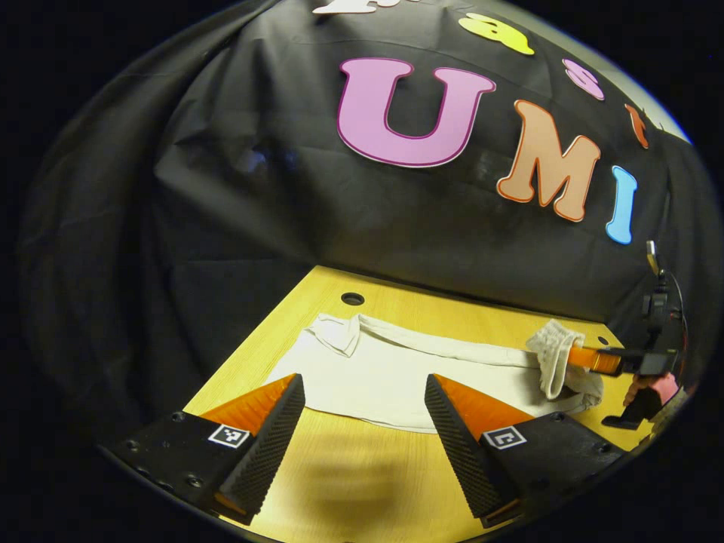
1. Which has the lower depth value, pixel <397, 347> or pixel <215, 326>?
pixel <397, 347>
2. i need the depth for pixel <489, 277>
21.5 inches
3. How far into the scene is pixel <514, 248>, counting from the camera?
19.1 inches
